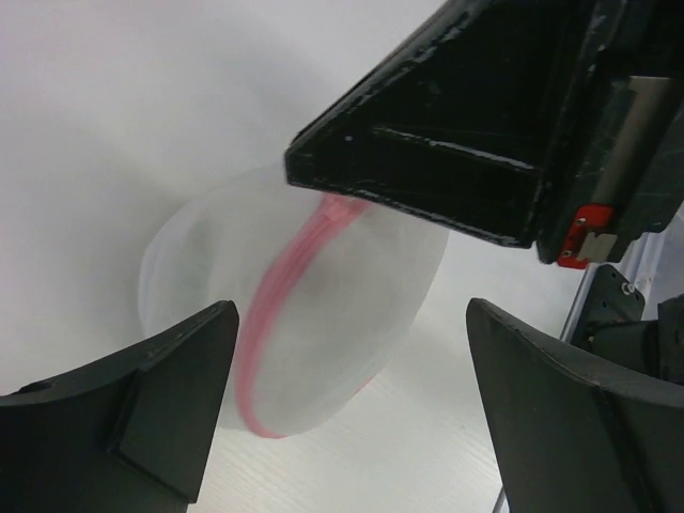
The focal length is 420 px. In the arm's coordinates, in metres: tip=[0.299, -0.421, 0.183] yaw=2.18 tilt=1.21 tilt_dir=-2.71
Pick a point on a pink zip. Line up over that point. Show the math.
Pink zip: pixel (338, 211)
Going straight down, the gripper lands at: (261, 347)
Offset right in the image ~ 0.053 m
Offset up in the image ~ 0.108 m
Image right, in the arm's axes = (cos(yaw), sin(yaw)) = (cos(2.18), sin(2.18)) = (-0.572, 0.820)
Image up, in the arm's axes = (-sin(yaw), cos(yaw)) = (-0.820, -0.572)
Move = offset right * image right + offset up * image up = 0.053 * (-0.572, 0.820) + 0.108 * (-0.820, -0.572) = (-0.119, -0.018) m
Target = tip + move = (0.299, -0.421) + (-0.119, -0.018) = (0.180, -0.439) m
Distance to move = sqrt((-0.119)**2 + (-0.018)**2) = 0.120 m
Lined up already (within 0.02 m)? 0.120 >= 0.02, so no
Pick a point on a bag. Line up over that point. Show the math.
Bag: pixel (326, 275)
Going straight down, the gripper lands at: (261, 347)
Offset right in the image ~ 0.046 m
Offset up in the image ~ 0.056 m
Image right, in the arm's axes = (cos(yaw), sin(yaw)) = (cos(2.18), sin(2.18)) = (-0.572, 0.820)
Image up, in the arm's axes = (-sin(yaw), cos(yaw)) = (-0.820, -0.572)
Move = offset right * image right + offset up * image up = 0.046 * (-0.572, 0.820) + 0.056 * (-0.820, -0.572) = (-0.072, 0.006) m
Target = tip + move = (0.299, -0.421) + (-0.072, 0.006) = (0.227, -0.415) m
Distance to move = sqrt((-0.072)**2 + 0.006**2) = 0.072 m
Lined up already (within 0.02 m)? 0.072 >= 0.02, so no
